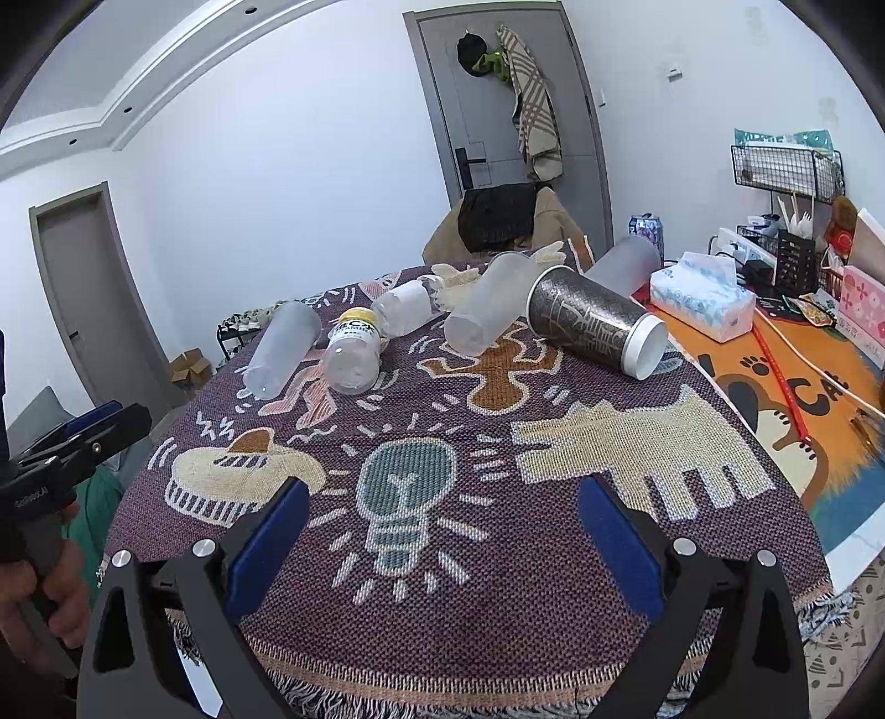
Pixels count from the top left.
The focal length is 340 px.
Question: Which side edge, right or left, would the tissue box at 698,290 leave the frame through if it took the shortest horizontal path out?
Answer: Right.

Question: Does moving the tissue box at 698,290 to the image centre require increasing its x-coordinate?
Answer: No.

